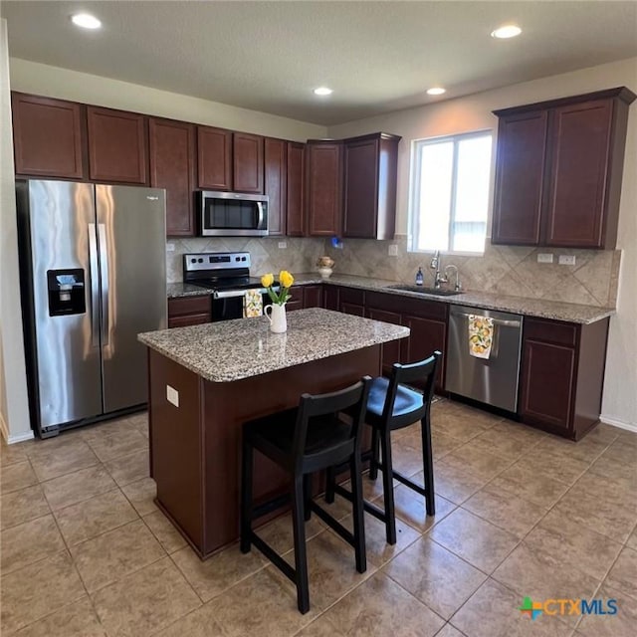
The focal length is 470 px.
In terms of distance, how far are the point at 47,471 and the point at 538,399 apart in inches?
131

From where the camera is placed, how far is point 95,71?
3781 millimetres

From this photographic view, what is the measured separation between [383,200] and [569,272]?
197 cm

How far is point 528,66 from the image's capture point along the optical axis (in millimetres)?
3461

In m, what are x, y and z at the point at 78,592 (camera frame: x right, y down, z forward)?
(-0.97, 1.11, 1.91)

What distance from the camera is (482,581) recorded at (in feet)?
6.57

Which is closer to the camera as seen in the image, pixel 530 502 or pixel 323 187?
pixel 530 502

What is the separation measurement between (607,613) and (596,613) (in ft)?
0.14

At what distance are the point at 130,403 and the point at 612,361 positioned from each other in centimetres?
369

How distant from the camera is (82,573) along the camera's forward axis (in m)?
2.01

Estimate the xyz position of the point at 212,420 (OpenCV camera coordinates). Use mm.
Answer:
(-464, 447, 2068)

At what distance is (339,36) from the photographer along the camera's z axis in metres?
3.00

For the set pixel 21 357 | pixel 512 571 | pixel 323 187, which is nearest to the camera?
pixel 512 571

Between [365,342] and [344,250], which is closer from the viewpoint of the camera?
[365,342]

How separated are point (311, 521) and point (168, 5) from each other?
9.50 feet

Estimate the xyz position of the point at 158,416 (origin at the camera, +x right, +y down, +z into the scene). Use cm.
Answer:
(-81, 50, 239)

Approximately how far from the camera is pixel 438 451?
10.4 feet

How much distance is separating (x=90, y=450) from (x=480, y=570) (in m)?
2.46

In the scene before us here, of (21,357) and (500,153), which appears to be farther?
(500,153)

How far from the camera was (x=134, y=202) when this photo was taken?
11.2ft

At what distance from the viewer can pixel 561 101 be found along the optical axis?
3367mm

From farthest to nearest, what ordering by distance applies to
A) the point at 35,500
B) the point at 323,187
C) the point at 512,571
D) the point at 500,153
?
1. the point at 323,187
2. the point at 500,153
3. the point at 35,500
4. the point at 512,571

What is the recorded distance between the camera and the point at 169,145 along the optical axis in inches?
160
